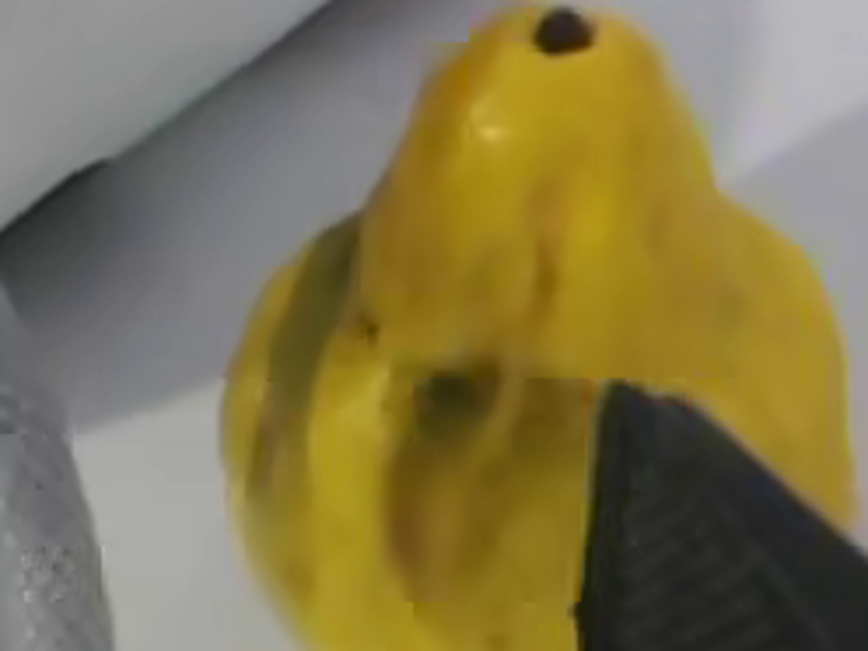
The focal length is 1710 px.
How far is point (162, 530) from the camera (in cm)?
25.5
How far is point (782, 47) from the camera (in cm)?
27.9
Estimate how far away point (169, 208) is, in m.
0.304
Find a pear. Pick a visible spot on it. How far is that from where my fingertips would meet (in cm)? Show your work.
Where the fingertips would meet: at (236, 504), depth ~ 12.1 cm
Pear: at (530, 369), depth ~ 17.4 cm
Ahead = object depth - fingertip depth = 17.4 - 12.1 = 5.3 cm
Right of the fingertips ~ 2.9 cm
Down from the fingertips ~ -0.3 cm
Distance = sqrt(ahead**2 + right**2 + down**2) = sqrt(5.3**2 + 2.9**2 + (-0.3)**2) = 6.0 cm
